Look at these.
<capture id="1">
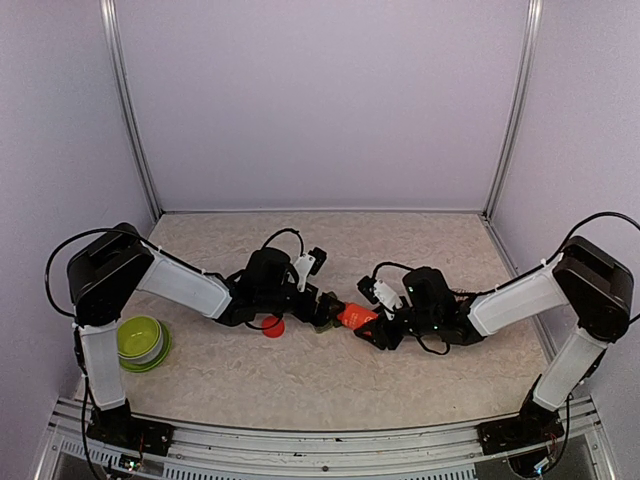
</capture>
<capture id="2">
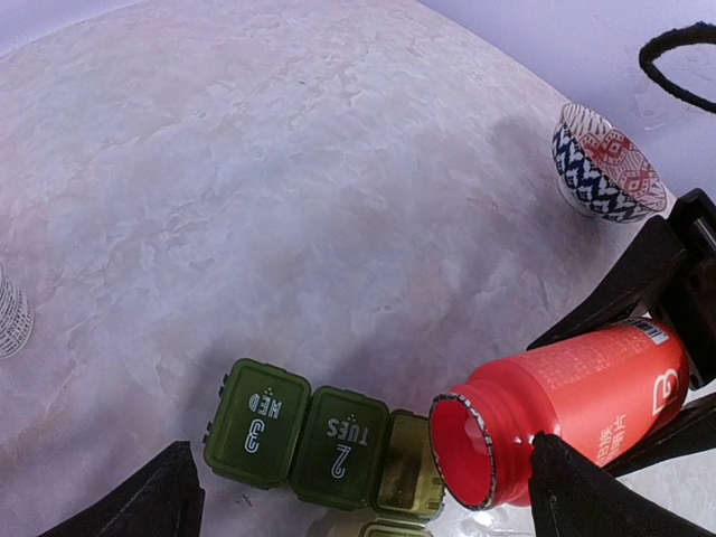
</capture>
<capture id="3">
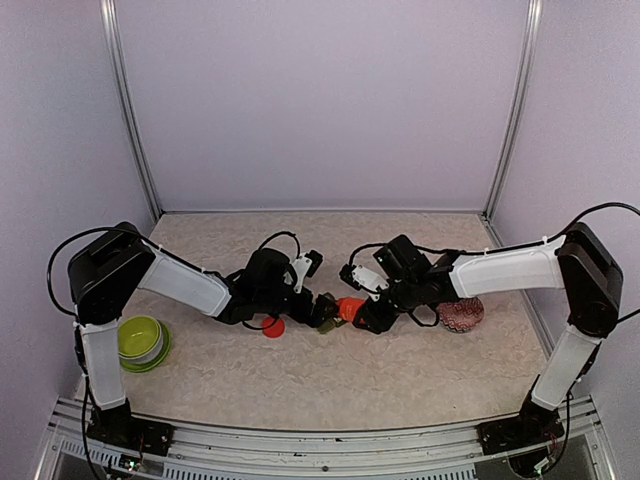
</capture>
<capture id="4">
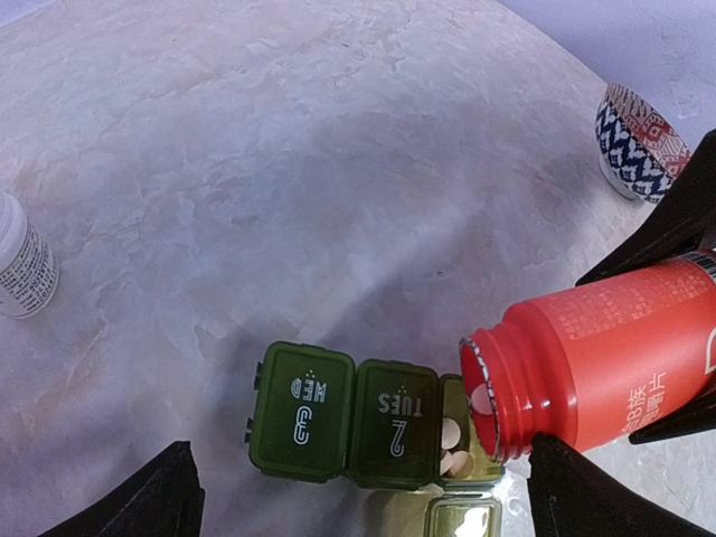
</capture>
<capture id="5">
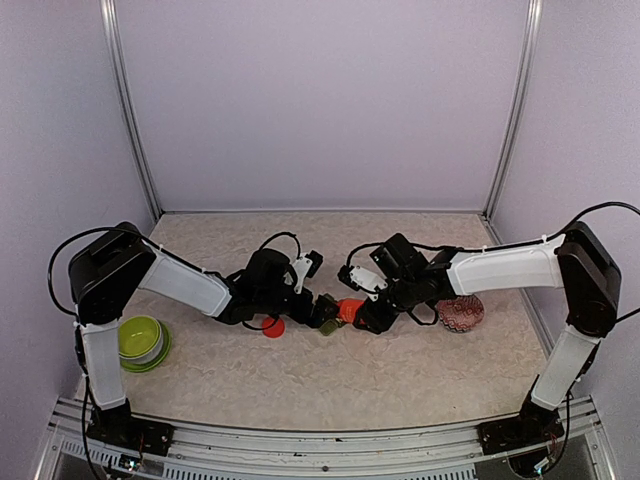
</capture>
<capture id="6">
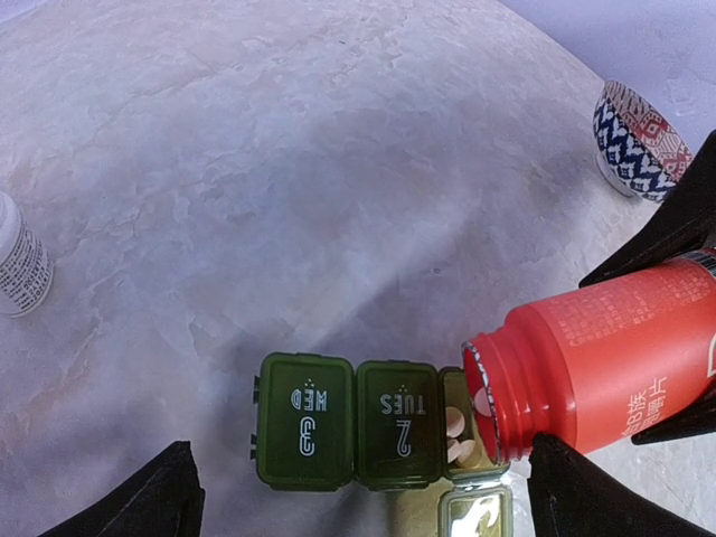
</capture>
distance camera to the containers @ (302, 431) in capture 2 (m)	0.124
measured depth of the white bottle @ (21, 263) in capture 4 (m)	0.100
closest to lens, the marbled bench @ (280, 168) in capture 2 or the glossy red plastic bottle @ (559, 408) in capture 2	glossy red plastic bottle
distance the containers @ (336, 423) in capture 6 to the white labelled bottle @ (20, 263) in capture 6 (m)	0.120
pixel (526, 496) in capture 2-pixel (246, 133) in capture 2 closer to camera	pixel (526, 496) in capture 2
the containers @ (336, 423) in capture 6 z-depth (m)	0.110
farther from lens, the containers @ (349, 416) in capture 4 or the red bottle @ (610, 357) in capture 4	containers
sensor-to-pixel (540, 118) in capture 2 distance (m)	0.371
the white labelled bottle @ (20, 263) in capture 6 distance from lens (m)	0.101
